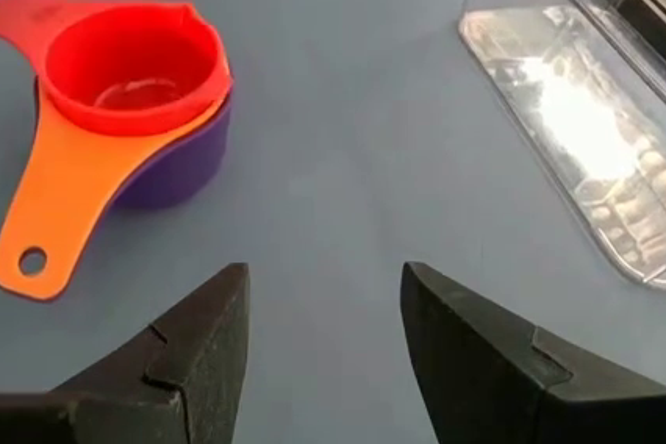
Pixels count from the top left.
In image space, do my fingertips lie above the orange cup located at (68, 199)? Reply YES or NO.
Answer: NO.
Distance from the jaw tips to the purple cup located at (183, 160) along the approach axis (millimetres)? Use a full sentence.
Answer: The approach depth from the fingertips to the purple cup located at (183, 160) is about 126 millimetres.
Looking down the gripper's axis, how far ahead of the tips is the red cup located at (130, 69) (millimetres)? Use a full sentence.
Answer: Measured along the approach axis, the fingertips are short of the red cup located at (130, 69) by 156 millimetres.
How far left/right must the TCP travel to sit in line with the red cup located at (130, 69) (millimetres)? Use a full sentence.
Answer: The lateral move that lines the hand up with the red cup located at (130, 69) is 89 millimetres left.
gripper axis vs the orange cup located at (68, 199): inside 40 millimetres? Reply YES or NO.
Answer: NO
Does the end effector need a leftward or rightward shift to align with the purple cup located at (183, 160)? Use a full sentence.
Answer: Relative to the gripper, the purple cup located at (183, 160) is on the left.
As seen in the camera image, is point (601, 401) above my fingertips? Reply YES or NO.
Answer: NO.
